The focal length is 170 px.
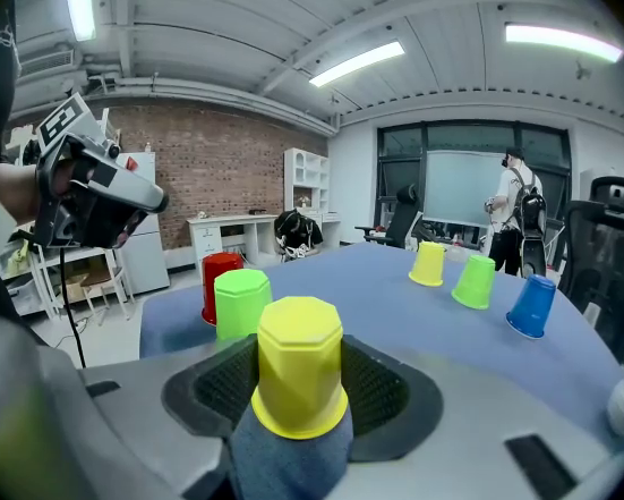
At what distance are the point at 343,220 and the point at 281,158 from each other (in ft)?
6.08

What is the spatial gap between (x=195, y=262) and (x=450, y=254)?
3740 mm

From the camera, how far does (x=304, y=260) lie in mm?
446

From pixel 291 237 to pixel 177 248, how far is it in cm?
173.6

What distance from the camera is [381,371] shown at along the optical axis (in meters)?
0.07

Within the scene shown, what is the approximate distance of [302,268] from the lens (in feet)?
1.29

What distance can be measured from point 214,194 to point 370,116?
3.19 metres

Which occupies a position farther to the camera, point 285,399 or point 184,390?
point 285,399

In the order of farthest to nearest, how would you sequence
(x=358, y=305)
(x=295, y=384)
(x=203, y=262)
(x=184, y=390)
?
(x=358, y=305) > (x=203, y=262) > (x=295, y=384) > (x=184, y=390)

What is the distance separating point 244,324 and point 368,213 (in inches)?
140.21

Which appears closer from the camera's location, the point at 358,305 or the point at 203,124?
the point at 358,305

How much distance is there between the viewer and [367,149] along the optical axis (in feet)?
10.17

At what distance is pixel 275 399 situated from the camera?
0.08 m

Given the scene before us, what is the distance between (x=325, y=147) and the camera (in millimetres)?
3672

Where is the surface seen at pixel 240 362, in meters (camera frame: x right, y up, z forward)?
(-0.035, -0.056, 0.071)

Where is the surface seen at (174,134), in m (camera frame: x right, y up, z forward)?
(-1.834, 1.598, 1.660)

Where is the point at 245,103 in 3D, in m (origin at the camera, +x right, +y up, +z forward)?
(-0.976, 2.227, 2.019)

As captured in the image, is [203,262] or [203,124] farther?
[203,124]

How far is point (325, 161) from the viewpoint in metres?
3.41

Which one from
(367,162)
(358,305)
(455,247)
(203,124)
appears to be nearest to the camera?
(358,305)

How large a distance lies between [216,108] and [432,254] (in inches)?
125.04

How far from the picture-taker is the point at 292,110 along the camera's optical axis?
2454mm

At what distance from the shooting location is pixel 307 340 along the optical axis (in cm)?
7.5
